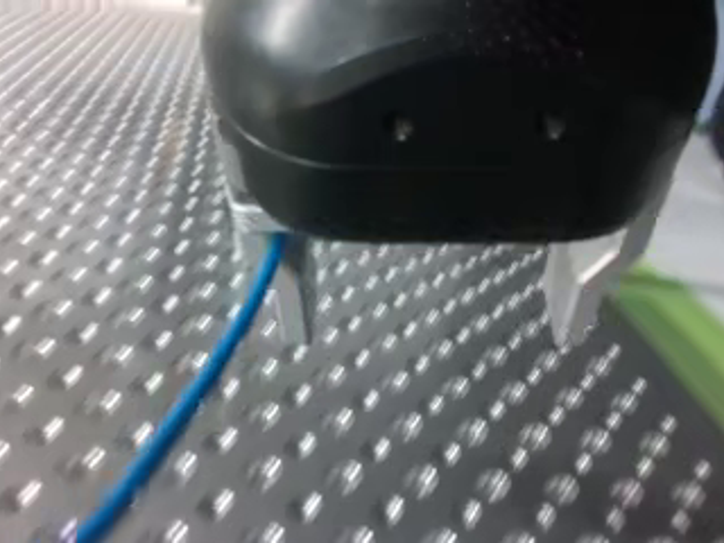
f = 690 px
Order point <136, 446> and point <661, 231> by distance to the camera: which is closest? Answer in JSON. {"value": "point <136, 446>"}
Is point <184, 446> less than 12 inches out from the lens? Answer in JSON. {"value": true}
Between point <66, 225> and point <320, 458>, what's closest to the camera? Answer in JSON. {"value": "point <320, 458>"}
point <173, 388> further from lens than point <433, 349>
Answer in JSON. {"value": false}
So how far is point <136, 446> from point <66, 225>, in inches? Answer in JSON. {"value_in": 4.6}
